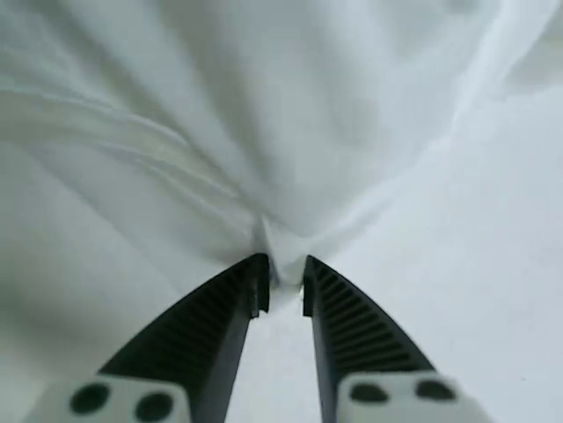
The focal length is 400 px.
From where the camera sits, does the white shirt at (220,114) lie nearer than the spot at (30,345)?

yep

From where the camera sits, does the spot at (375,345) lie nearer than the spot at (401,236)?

yep

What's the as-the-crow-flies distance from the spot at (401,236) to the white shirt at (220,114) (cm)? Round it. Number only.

7

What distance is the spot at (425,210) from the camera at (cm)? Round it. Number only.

13

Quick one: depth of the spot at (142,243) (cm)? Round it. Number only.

14

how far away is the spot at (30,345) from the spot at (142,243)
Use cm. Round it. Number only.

7

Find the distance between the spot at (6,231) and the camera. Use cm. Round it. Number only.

14

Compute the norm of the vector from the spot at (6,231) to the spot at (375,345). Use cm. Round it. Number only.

13

